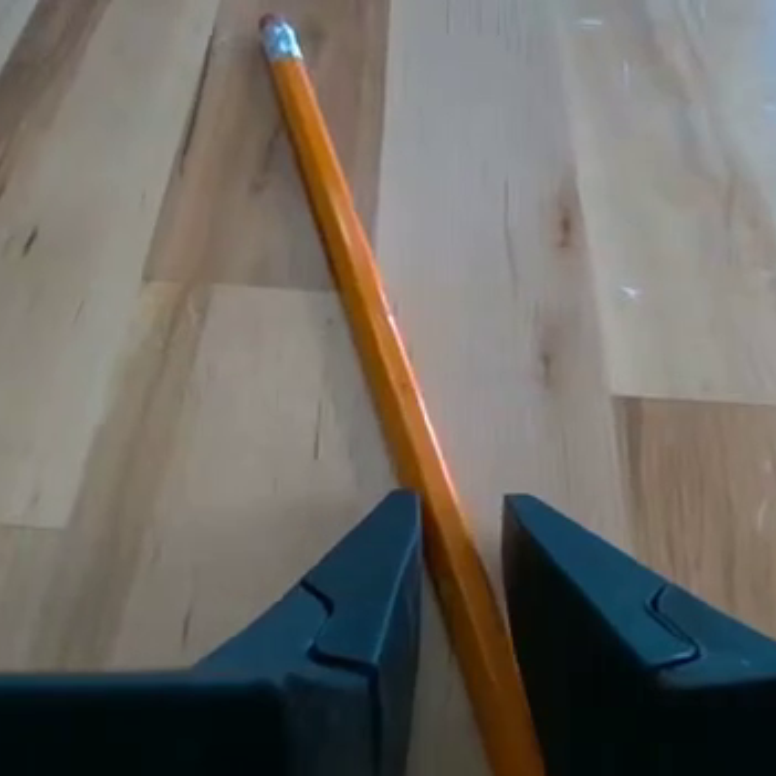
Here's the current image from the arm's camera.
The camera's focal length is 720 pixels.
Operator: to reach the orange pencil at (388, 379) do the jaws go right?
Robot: Nope.
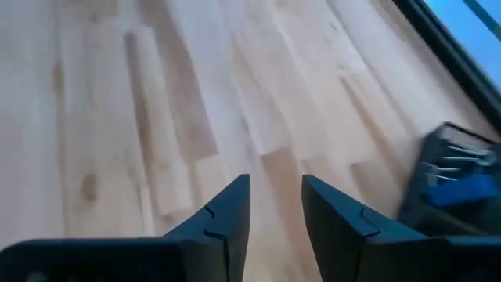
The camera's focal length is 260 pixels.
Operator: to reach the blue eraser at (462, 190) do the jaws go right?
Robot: Yep.
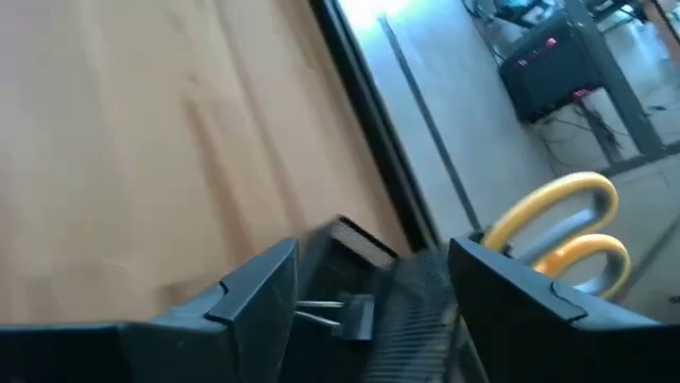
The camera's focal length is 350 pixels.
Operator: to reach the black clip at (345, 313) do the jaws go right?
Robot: Nope.
